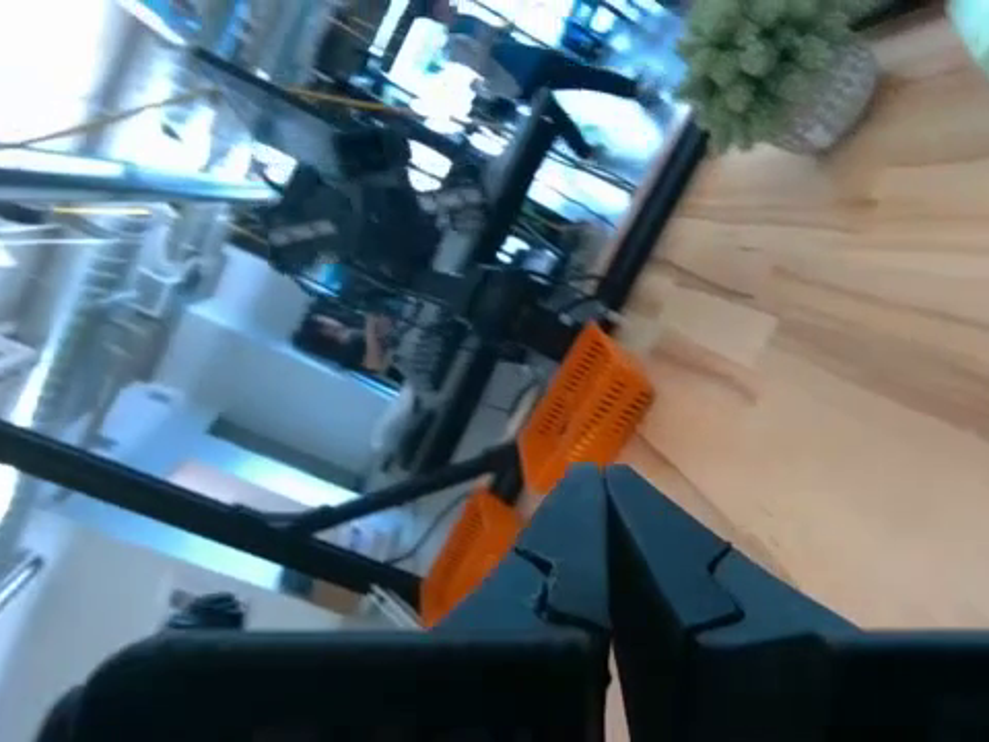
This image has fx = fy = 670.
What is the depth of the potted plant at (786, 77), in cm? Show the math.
Physical size ≈ 13.3 cm
Edge pixels: (687, 77), (874, 77)
Size in pixels = 874 - 687 = 187 px
Distance = focal length · physical size / size in pixels = 670 · 13.3 / 187 = 47.7 cm
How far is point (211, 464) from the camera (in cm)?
500.8
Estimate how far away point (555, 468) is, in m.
0.610
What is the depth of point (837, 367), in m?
0.404
